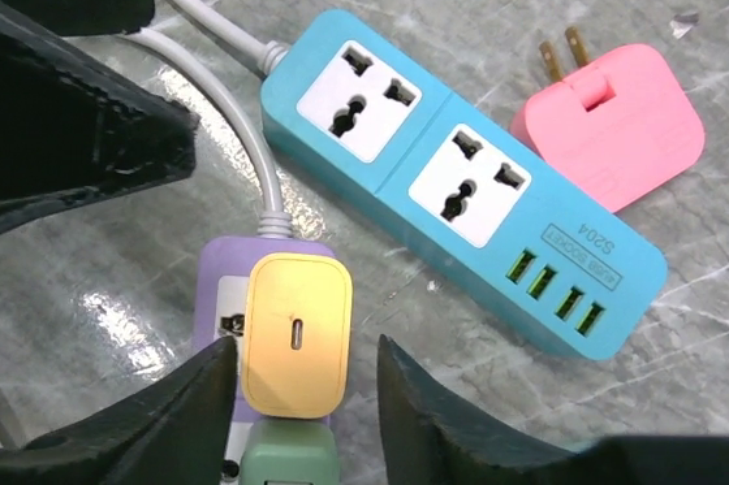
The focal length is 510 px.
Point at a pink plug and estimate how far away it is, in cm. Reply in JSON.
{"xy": [612, 121], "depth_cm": 20.1}
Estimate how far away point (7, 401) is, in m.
0.198
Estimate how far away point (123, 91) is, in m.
0.080
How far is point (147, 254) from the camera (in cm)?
20.4
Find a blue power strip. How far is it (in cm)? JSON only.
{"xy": [456, 173], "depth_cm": 18.1}
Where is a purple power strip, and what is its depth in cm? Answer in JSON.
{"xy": [218, 267], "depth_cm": 17.5}
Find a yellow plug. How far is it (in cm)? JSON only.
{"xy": [297, 332], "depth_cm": 13.4}
